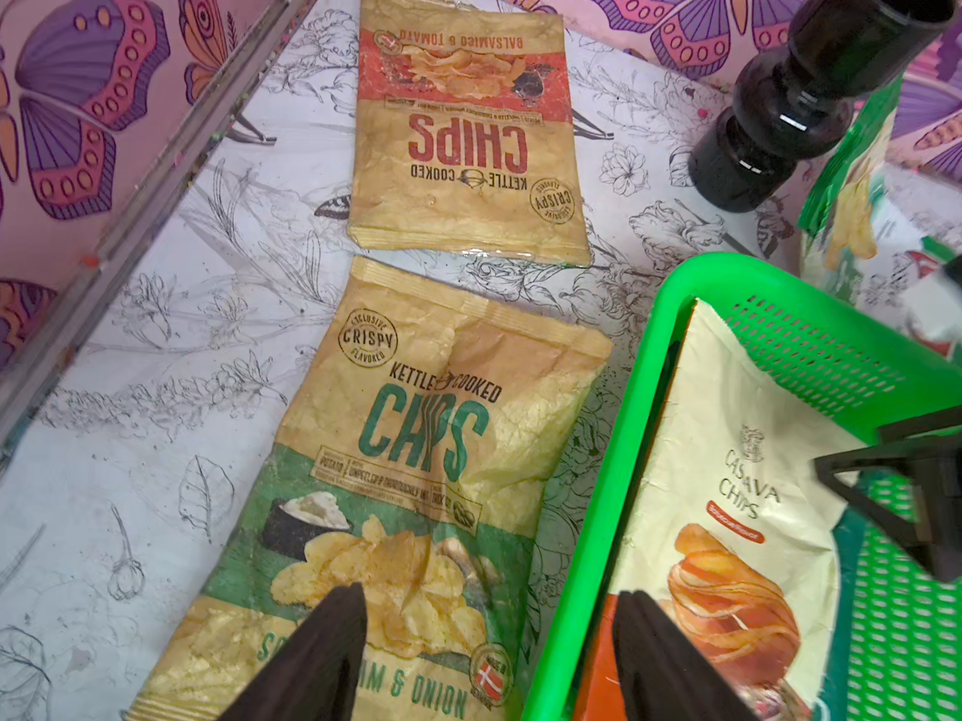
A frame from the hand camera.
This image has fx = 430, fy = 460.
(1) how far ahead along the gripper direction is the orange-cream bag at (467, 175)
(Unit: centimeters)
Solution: approx. 34.7 centimeters
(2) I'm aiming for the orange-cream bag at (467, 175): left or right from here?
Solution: left
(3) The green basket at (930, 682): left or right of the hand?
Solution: right
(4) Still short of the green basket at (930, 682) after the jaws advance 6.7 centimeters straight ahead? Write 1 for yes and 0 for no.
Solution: 1
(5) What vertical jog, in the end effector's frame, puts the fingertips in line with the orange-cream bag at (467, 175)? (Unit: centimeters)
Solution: up by 6.3 centimeters
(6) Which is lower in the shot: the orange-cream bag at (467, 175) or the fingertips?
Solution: the fingertips
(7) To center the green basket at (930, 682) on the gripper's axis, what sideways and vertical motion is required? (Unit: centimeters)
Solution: right by 26.6 centimeters / down by 18.6 centimeters
